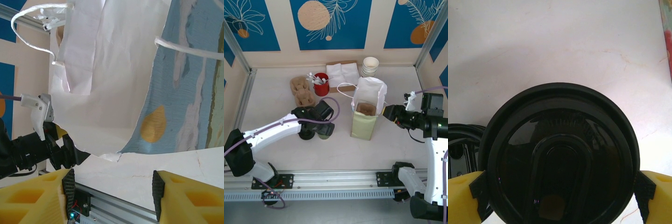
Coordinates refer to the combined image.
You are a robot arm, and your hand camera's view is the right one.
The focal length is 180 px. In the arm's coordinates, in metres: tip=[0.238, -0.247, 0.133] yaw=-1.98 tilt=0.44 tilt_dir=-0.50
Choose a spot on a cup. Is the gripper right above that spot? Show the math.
Cup: at (558, 163)
Going straight down, the gripper lands at: (561, 180)
Error right in the image: about -0.002 m
Error up in the image: about 0.010 m
Image right, in the arm's axes = (cos(yaw), sin(yaw)) = (cos(-1.98), sin(-1.98)) = (-0.398, -0.917)
Image up, in the arm's axes = (-sin(yaw), cos(yaw)) = (0.917, -0.398)
Move = error right * image right + error up * image up = -0.002 * (-0.398, -0.917) + 0.010 * (0.917, -0.398) = (0.010, -0.002) m
Target = tip + move = (0.238, -0.247) + (0.010, -0.002) = (0.248, -0.249) m
Distance to move = sqrt(0.010^2 + (-0.002)^2) = 0.010 m
Lined up (within 0.02 m)? 0.010 < 0.02, so yes
